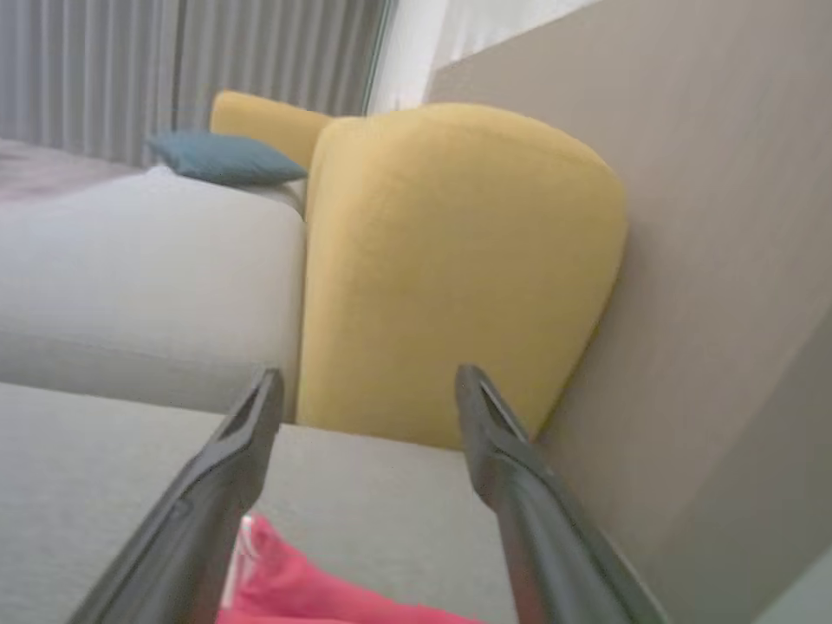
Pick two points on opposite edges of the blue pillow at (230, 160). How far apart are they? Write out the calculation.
Real size ≈ 54.2 cm
Opposite edges: (154, 151), (304, 169)
Size in the image = √((304 − 154)² + (169 − 151)²) = 151 px
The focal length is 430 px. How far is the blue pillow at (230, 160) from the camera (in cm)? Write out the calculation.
Depth = focal length × real size ÷ size in the image = 430 × 54.2 ÷ 151 = 154.3 cm
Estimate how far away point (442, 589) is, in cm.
26.9
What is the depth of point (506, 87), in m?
0.891
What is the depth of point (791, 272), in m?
0.315
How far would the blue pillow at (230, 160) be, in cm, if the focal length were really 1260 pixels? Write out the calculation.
Depth = focal length × real size ÷ size in the image = 1260 × 54.2 ÷ 151 = 452.3 cm
